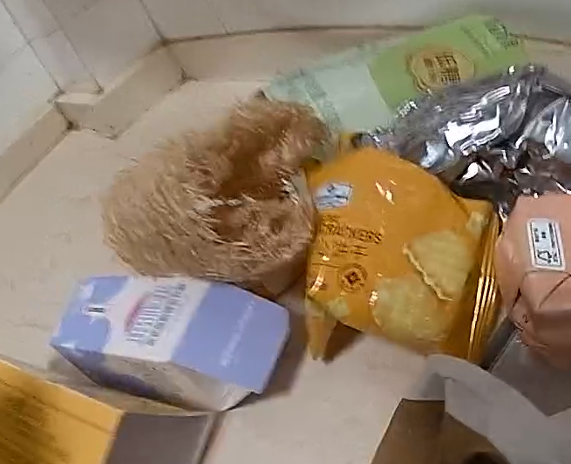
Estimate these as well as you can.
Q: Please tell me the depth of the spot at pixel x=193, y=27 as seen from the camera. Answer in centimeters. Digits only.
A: 40.4
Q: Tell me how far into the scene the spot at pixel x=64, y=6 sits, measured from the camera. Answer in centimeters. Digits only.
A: 40.3
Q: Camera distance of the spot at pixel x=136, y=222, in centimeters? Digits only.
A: 16.0
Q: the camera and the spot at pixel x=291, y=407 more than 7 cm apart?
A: Yes
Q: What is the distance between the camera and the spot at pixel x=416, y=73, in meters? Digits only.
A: 0.180
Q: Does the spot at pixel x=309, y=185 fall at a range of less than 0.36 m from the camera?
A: Yes
